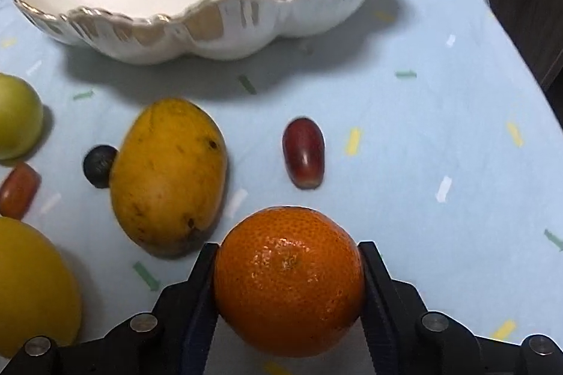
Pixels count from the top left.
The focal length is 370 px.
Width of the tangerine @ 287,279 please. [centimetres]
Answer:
Approximately 4.1 cm.
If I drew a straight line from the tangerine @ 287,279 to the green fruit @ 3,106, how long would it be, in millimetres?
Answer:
About 168 mm apart.
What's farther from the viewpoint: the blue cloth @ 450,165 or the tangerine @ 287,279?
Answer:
The blue cloth, I'd say.
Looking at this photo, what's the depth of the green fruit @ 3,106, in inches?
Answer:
Depth: 5.8 in.
